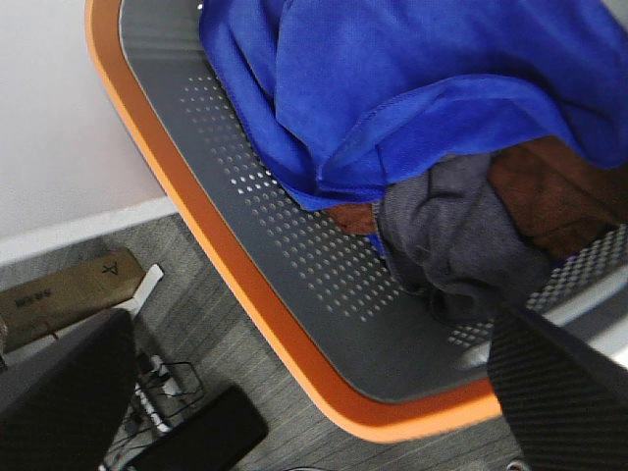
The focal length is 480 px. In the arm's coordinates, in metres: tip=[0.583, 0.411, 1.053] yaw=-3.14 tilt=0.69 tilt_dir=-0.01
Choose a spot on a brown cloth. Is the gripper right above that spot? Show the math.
Brown cloth: pixel (559, 192)
Spot straight below the gripper: (571, 156)
Error right in the picture ≈ -0.001 m
Error up in the picture ≈ -0.024 m
Picture right, in the arm's axes = (cos(yaw), sin(yaw)) = (cos(-3.14), sin(-3.14)) = (-1.000, -0.002)
Picture up, in the arm's axes = (-sin(yaw), cos(yaw)) = (0.002, -1.000)
Move = error right × picture right + error up × picture up = -0.001 × (-1.000, -0.002) + (-0.024) × (0.002, -1.000) = (0.001, 0.024) m
Target = tip + move = (0.583, 0.411) + (0.001, 0.024) = (0.584, 0.435) m
Length of the move = √(0.001² + 0.024²) = 0.024 m
Lined up (within 0.02 m)? 0.024 ≥ 0.02, so no
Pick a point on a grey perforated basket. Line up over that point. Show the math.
Grey perforated basket: pixel (294, 265)
Spot straight below the gripper: (571, 156)
Error right in the picture ≈ -0.151 m
Error up in the picture ≈ -0.092 m
Picture right, in the arm's axes = (cos(yaw), sin(yaw)) = (cos(-3.14), sin(-3.14)) = (-1.000, -0.002)
Picture up, in the arm's axes = (-sin(yaw), cos(yaw)) = (0.002, -1.000)
Move = error right × picture right + error up × picture up = -0.151 × (-1.000, -0.002) + (-0.092) × (0.002, -1.000) = (0.151, 0.092) m
Target = tip + move = (0.583, 0.411) + (0.151, 0.092) = (0.734, 0.503) m
Length of the move = √(0.151² + 0.092²) = 0.177 m
Lined up to begin with (within 0.02 m)? 0.177 ≥ 0.02, so no
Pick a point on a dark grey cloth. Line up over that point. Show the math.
Dark grey cloth: pixel (451, 236)
Spot straight below the gripper: (571, 156)
Error right in the picture ≈ -0.060 m
Error up in the picture ≈ -0.065 m
Picture right, in the arm's axes = (cos(yaw), sin(yaw)) = (cos(-3.14), sin(-3.14)) = (-1.000, -0.002)
Picture up, in the arm's axes = (-sin(yaw), cos(yaw)) = (0.002, -1.000)
Move = error right × picture right + error up × picture up = -0.060 × (-1.000, -0.002) + (-0.065) × (0.002, -1.000) = (0.060, 0.065) m
Target = tip + move = (0.583, 0.411) + (0.060, 0.065) = (0.643, 0.476) m
Length of the move = √(0.060² + 0.065²) = 0.088 m
Lined up to begin with (within 0.02 m)? 0.088 ≥ 0.02, so no
